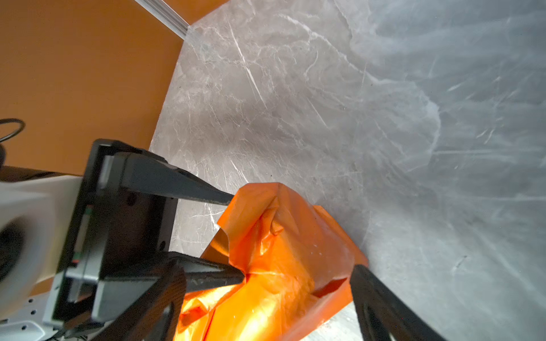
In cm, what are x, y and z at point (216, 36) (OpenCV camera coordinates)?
(-14.3, -34.4, 54.3)

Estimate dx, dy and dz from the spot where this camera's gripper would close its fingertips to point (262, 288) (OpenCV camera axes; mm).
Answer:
(-4, 20, 23)

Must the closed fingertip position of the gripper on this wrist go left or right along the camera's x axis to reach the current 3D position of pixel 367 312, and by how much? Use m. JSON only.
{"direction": "right", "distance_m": 0.043}

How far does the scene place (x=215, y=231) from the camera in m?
0.356

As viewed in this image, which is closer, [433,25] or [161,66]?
[433,25]

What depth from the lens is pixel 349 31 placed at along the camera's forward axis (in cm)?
28.2

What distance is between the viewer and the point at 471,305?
0.502 ft

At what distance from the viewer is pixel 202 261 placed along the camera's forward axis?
5.25 inches

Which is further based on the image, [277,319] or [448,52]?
[448,52]

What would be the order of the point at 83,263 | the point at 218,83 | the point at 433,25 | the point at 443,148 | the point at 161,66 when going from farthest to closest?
the point at 161,66 → the point at 218,83 → the point at 433,25 → the point at 443,148 → the point at 83,263

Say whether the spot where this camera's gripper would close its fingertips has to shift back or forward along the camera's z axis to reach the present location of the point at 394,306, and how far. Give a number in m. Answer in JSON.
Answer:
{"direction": "back", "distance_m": 0.028}

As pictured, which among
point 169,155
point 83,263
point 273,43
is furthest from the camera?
point 169,155

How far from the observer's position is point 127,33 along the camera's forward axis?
0.611 meters

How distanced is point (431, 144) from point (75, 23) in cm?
85.0

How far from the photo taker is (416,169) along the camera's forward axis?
195 mm

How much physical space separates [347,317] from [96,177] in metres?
0.252

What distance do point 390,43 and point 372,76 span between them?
1.68 inches

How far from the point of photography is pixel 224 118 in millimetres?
424

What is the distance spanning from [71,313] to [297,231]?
141 mm

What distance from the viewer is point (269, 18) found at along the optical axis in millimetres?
409

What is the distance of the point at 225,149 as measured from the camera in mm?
396

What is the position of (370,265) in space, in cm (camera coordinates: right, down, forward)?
(10.8, 9.6, 20.0)

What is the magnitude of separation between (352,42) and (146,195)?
31.2cm

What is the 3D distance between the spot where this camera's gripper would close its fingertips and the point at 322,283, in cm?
4.0

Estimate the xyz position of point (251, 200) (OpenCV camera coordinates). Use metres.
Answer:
(-0.011, 0.021, 0.131)

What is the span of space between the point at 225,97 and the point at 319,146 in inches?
10.70

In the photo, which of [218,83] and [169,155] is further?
[169,155]
